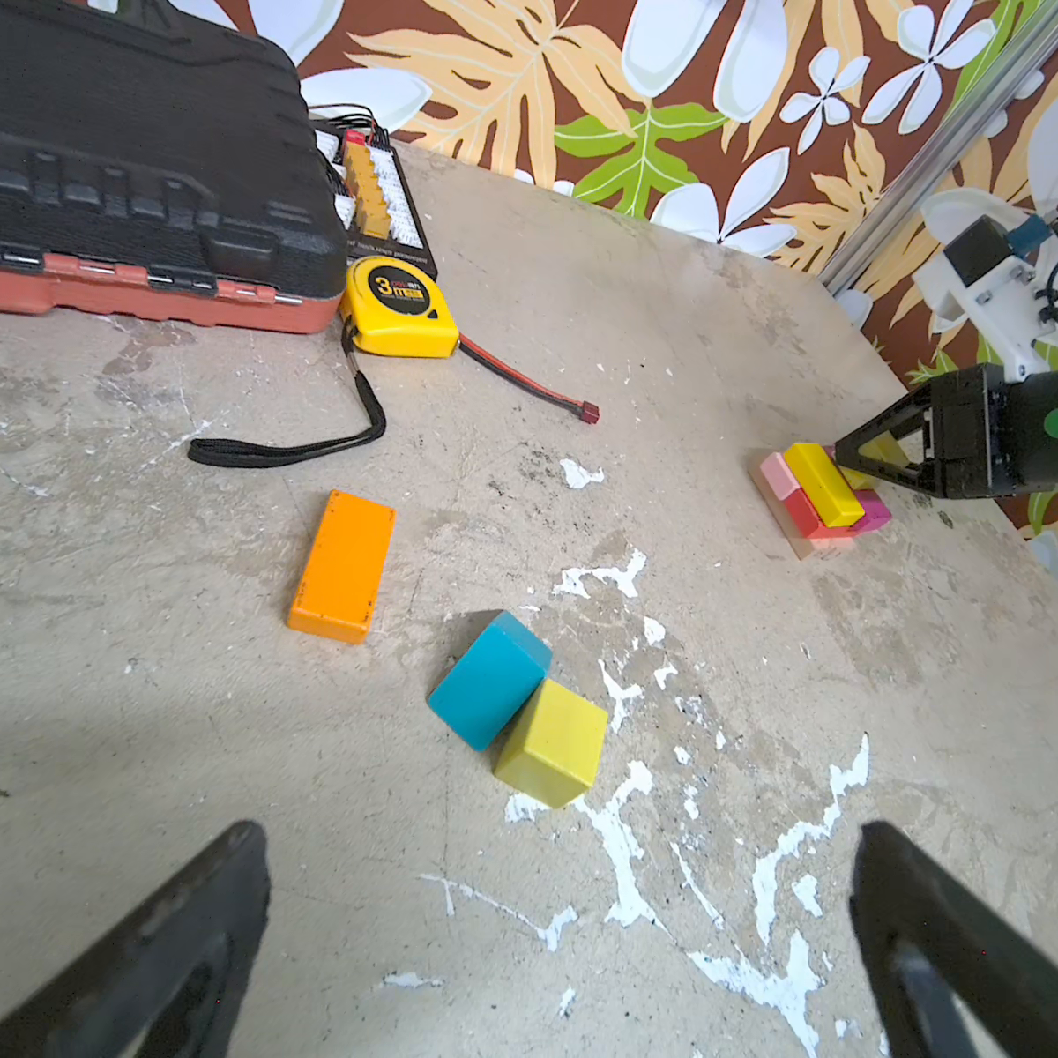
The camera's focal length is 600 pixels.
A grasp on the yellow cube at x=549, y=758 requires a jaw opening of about 0.034 m.
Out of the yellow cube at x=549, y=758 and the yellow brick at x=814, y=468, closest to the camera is the yellow cube.
